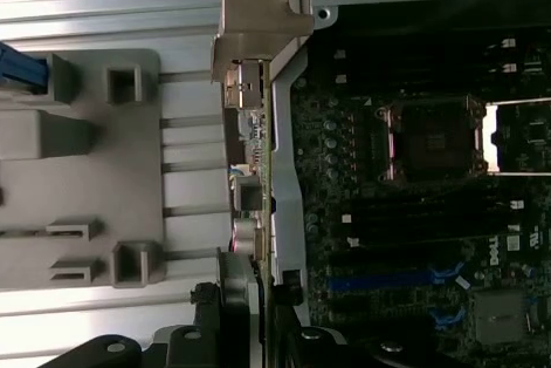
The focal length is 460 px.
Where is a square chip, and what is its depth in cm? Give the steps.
Location: (498, 308)
Edges: (498, 291), (498, 343)
Size in the image = 343 - 291 = 52 px
Real size ≈ 4.8 cm
Depth = focal length · real size / size in the image = 460 · 4.8 / 52 = 42.5 cm
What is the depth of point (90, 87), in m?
0.403
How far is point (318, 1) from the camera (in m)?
0.242
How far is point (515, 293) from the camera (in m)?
0.404
